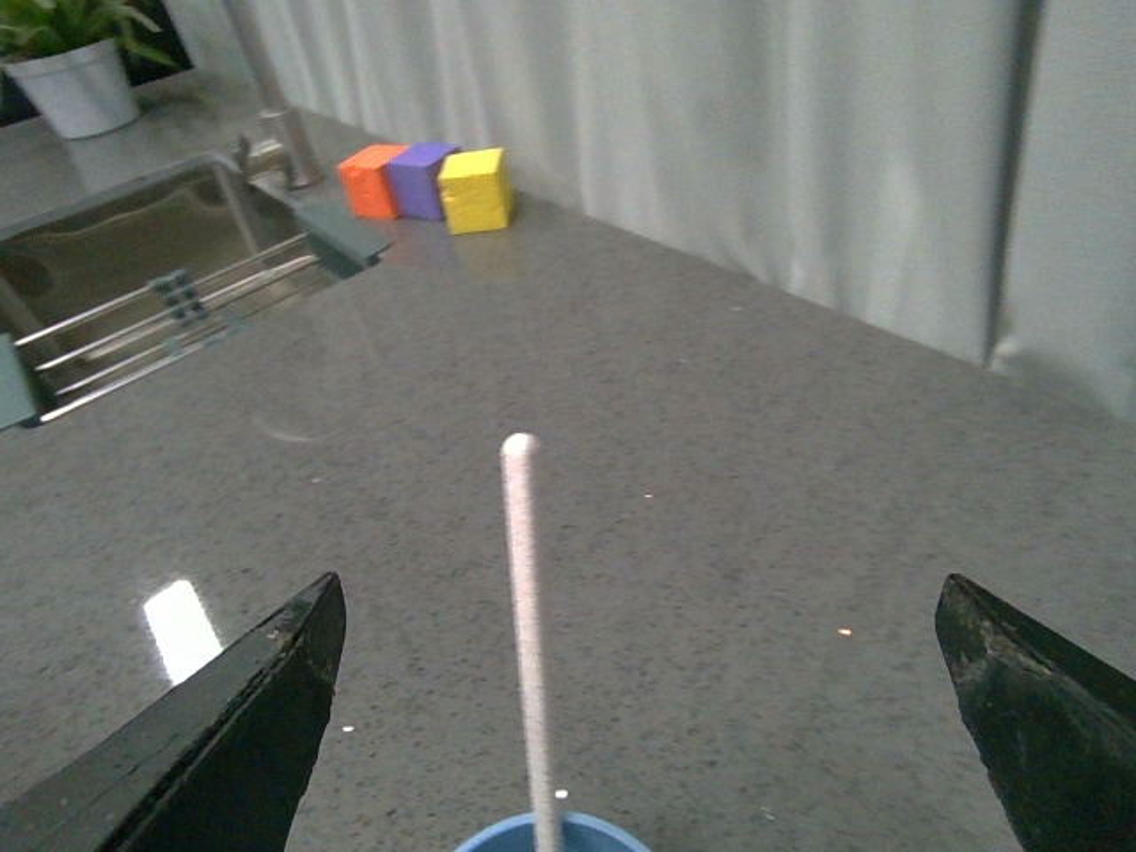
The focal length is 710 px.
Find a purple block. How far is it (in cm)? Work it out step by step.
Location: (412, 173)
Endpoints: (409, 215), (426, 142)
Size in the image = sqrt((426 - 409)^2 + (215 - 142)^2) = 75 px
Real size: about 8.1 cm
Depth = focal length * real size / size in the image = 710 * 8.1 / 75 = 76.7 cm
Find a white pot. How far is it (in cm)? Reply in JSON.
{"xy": [80, 87], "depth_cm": 124.6}
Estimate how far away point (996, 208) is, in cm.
40.5
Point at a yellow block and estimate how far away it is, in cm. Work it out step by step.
Location: (474, 185)
Endpoints: (469, 152), (482, 229)
Size in the image = sqrt((482 - 469)^2 + (229 - 152)^2) = 78 px
Real size: about 8.0 cm
Depth = focal length * real size / size in the image = 710 * 8.0 / 78 = 72.8 cm
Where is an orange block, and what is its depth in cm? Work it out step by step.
Location: (364, 178)
Endpoints: (368, 217), (374, 146)
Size in the image = sqrt((374 - 368)^2 + (217 - 146)^2) = 71 px
Real size: about 7.9 cm
Depth = focal length * real size / size in the image = 710 * 7.9 / 71 = 79.0 cm
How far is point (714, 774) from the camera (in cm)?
29.9
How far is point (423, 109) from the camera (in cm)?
89.4
